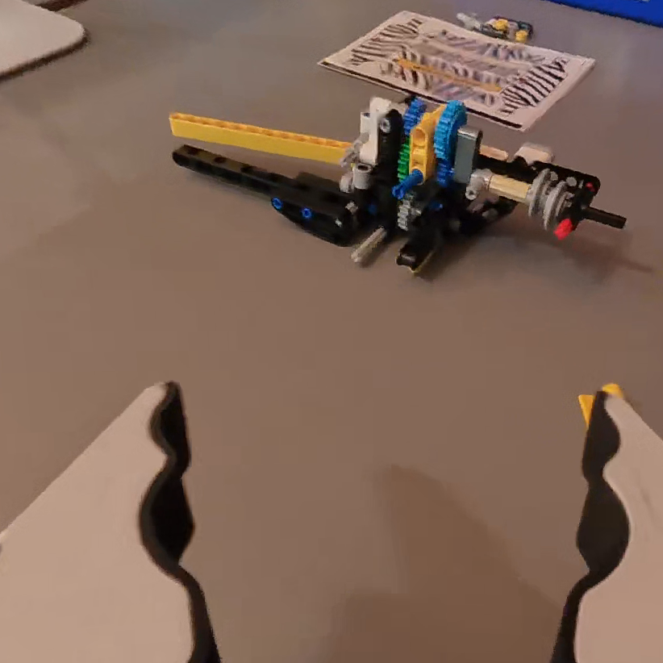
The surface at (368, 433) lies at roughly 22.8 centimeters from the camera.
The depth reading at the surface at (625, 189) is 33.7 centimeters.
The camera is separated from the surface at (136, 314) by 28.3 centimeters.
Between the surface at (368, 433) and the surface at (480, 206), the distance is 14.6 centimeters.
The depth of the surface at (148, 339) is 27.1 centimeters.
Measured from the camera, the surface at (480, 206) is 32.3 centimeters away.
